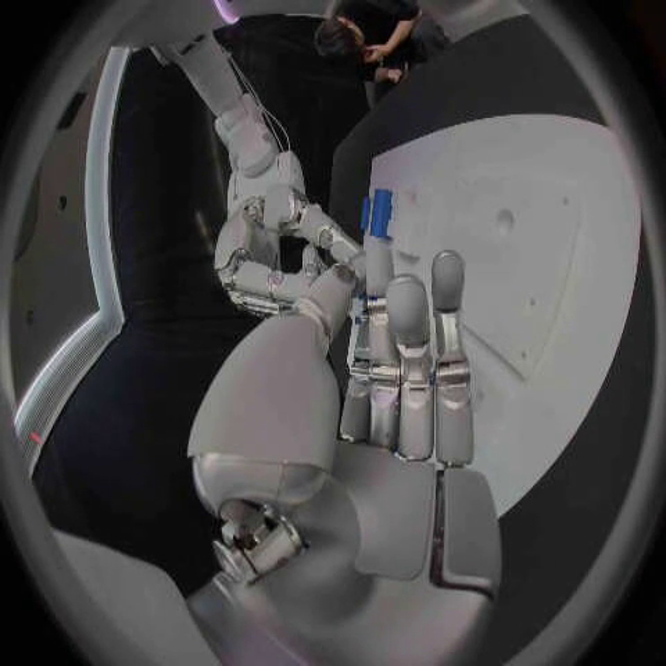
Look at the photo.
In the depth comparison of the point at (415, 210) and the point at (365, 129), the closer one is the point at (415, 210).
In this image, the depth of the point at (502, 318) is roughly 11 centimeters.
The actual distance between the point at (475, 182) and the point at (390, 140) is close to 20 centimeters.
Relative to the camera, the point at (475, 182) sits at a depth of 12 centimeters.
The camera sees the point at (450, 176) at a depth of 14 centimeters.
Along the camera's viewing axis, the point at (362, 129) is 33 centimeters out.
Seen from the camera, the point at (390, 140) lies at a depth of 24 centimeters.
